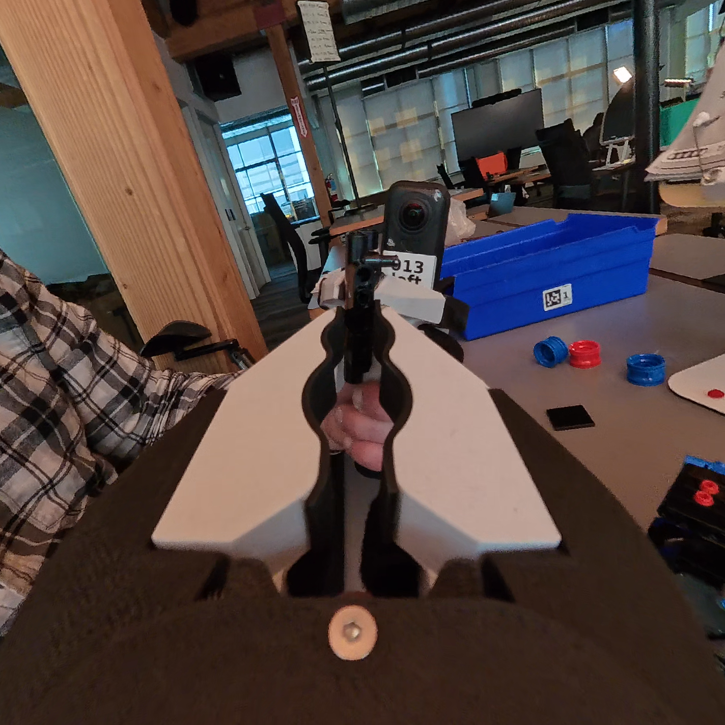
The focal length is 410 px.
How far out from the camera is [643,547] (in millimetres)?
65

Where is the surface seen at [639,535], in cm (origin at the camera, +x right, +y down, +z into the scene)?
(4.4, 2.7, 6.6)

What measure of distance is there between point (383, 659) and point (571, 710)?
0.80 inches

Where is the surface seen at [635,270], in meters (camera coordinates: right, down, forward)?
(0.375, -0.129, 0.564)

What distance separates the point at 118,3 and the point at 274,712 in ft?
3.01

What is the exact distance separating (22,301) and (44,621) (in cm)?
37.4

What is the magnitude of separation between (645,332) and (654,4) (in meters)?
0.88

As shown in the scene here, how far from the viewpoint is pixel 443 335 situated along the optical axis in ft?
0.78

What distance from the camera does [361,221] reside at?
6.026 feet

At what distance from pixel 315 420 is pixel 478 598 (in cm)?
4.7

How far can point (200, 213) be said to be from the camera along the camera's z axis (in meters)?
0.74

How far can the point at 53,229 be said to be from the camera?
252.5 centimetres

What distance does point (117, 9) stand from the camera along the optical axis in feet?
2.01

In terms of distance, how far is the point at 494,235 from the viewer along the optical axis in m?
0.73

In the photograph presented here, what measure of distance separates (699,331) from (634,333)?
0.199 feet

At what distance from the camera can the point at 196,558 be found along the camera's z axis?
0.203 ft

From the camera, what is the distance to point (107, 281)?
284.6cm

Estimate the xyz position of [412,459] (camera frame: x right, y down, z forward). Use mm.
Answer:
(9, 18, 78)
